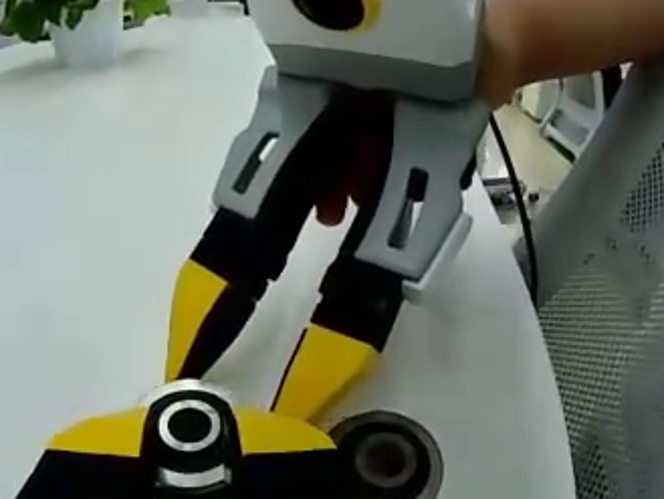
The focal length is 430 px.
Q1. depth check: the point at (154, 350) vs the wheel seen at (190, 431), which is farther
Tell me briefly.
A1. The point at (154, 350).

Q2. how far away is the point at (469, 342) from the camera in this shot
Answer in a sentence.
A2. It's 19.9 cm away.

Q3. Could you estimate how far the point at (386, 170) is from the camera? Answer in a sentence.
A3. It's 14.2 cm away.

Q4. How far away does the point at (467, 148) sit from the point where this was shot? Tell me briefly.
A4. 13.5 cm.

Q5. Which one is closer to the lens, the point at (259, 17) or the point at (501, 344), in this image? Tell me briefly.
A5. The point at (259, 17), it seems.

